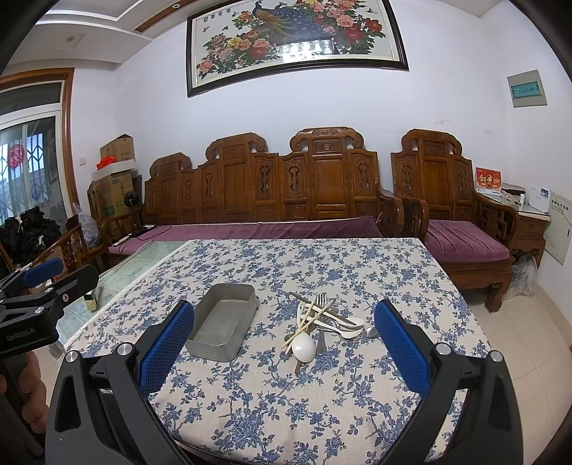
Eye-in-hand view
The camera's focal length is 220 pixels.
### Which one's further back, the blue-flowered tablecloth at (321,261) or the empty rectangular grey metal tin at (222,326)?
blue-flowered tablecloth

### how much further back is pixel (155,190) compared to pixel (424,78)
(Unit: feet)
2.6

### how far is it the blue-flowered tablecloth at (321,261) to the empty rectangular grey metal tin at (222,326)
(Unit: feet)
1.3

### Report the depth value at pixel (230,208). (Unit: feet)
5.5

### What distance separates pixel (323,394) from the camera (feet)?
1.0

